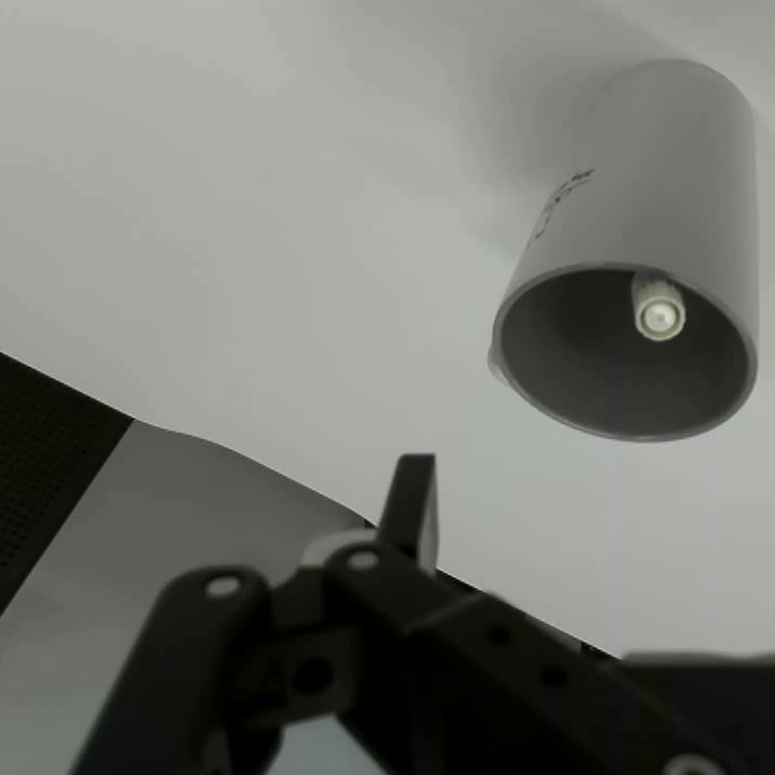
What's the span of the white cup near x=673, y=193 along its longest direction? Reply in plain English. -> Around 14 cm long.
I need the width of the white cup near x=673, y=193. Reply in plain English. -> 7 cm wide.
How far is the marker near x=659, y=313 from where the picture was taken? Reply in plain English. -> 21 cm from the camera.
